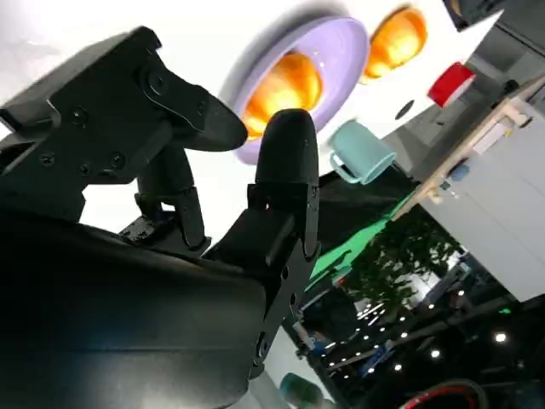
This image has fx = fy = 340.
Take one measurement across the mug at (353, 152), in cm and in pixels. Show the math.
Actual size ≈ 11.5 cm
Edges: (333, 134), (379, 174)
Size in the image = √((379 - 333)² + (174 - 134)²) = 61 px
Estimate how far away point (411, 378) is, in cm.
512.6
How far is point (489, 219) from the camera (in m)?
2.221
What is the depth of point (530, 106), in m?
1.779
